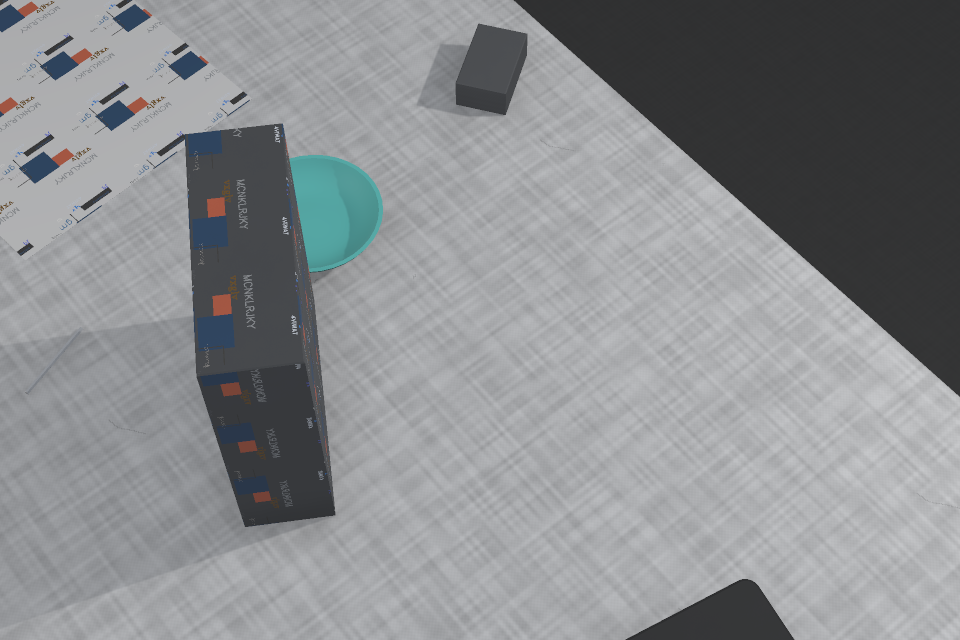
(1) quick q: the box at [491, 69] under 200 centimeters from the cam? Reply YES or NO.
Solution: YES
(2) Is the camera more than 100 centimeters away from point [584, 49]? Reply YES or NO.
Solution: YES
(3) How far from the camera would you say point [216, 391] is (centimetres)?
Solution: 82.5
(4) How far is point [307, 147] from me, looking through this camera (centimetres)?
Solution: 113.5
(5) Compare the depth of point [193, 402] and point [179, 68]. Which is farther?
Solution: point [179, 68]
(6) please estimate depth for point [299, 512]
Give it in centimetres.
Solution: 96.3
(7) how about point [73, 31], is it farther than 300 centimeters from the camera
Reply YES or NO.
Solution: NO
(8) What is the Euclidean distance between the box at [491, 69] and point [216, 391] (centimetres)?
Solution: 41.6
